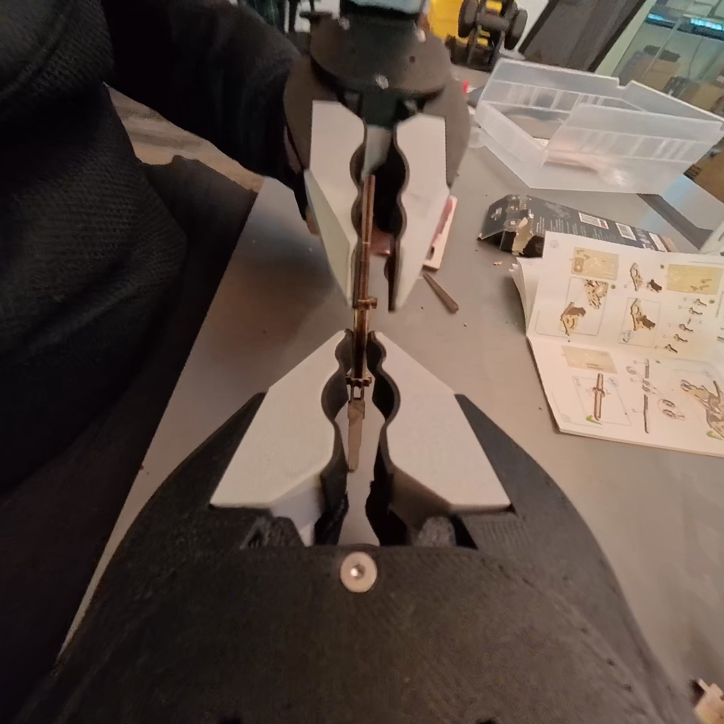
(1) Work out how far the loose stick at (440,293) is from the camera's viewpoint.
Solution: 10.7 in
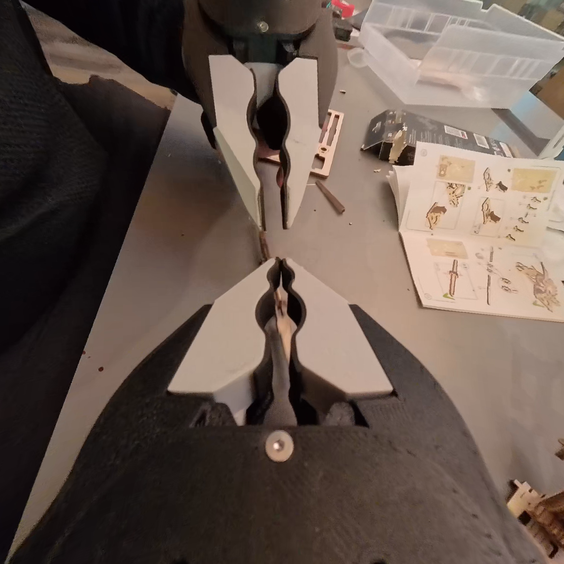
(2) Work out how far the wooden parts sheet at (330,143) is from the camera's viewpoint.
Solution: 12.4 in
